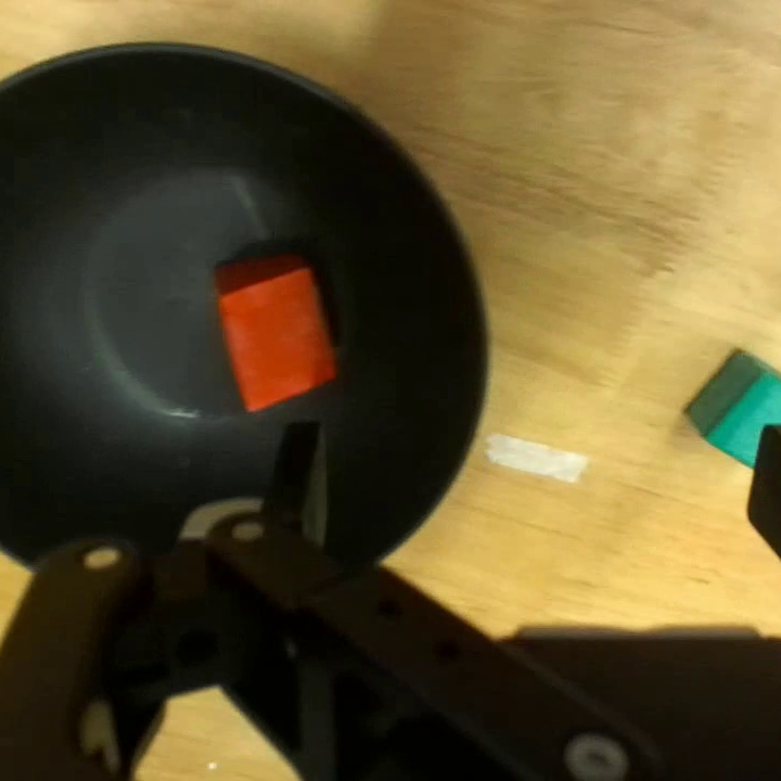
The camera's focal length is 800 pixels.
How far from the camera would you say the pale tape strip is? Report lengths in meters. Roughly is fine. Close to 0.31 m.
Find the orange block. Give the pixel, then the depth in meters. (281, 341), 0.26 m
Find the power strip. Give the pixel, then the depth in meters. I'd need a view that shows the power strip, and this one doesn't.
